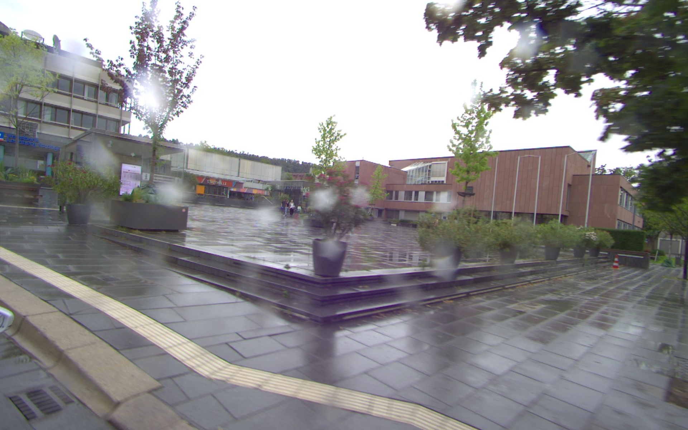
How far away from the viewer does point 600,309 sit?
24.7 ft

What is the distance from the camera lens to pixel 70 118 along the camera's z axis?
4159cm

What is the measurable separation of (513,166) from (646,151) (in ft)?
130

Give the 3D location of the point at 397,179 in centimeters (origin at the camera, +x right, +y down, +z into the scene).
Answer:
(964, -800, 6530)

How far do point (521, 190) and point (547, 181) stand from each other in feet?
8.59

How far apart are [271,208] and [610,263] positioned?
3792 cm

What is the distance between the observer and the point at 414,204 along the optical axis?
5877cm

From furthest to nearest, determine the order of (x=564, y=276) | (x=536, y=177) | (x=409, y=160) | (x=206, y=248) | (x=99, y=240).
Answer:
1. (x=409, y=160)
2. (x=536, y=177)
3. (x=564, y=276)
4. (x=99, y=240)
5. (x=206, y=248)

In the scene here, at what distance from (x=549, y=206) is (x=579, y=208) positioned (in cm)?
317

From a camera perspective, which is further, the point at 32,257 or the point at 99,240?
the point at 99,240

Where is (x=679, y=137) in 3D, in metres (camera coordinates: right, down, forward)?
(2.47, -0.62, 2.62)

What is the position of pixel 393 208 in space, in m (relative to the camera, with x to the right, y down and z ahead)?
(8.45, -2.70, 61.82)

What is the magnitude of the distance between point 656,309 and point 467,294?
4.53m

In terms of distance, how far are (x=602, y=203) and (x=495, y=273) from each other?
33.1 m

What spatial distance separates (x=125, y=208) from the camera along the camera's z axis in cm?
990

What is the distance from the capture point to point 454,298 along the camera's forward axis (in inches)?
278

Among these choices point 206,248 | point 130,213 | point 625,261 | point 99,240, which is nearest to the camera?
point 206,248

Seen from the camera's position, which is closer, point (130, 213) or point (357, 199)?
point (357, 199)

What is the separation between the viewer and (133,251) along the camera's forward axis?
7.99 m

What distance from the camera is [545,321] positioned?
20.0ft

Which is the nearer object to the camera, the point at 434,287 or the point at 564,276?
the point at 434,287

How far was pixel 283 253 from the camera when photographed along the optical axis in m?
8.37

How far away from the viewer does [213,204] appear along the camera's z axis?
4234cm
